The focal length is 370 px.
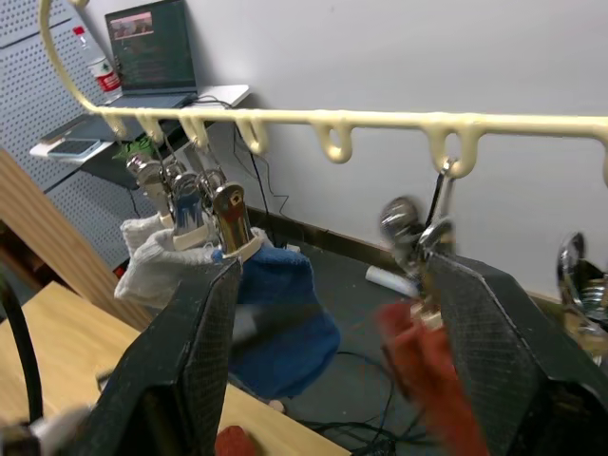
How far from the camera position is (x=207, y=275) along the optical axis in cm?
8.4

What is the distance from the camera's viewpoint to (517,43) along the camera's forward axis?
0.62 metres

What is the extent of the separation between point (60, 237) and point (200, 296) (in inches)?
19.32

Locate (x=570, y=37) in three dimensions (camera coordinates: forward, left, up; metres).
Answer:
(0.571, -0.415, 0.288)

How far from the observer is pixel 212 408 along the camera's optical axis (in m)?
0.07

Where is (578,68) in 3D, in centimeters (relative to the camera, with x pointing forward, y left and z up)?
(59.0, -44.1, 24.7)

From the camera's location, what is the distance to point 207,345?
7.2cm

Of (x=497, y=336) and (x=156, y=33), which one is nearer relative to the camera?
(x=497, y=336)

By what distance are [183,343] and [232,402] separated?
1.041ft

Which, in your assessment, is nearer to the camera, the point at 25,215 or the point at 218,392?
the point at 218,392

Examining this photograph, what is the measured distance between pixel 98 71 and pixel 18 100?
0.24 m

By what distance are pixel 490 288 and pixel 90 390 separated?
1.470 ft

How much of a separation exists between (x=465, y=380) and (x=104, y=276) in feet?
1.78

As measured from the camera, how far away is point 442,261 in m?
0.10

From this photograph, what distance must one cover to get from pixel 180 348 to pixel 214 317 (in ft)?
0.04

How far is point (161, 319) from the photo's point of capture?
72 millimetres

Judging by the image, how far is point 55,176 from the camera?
1.23m

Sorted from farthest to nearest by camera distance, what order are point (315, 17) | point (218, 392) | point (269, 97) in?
point (269, 97)
point (315, 17)
point (218, 392)

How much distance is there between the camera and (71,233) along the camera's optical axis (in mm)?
474

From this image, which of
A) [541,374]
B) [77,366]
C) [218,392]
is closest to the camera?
[541,374]

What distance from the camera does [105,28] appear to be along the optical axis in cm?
118.9

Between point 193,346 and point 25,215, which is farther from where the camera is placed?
point 25,215

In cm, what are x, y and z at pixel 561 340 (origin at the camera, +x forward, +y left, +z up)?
(6.3, -4.5, -2.0)
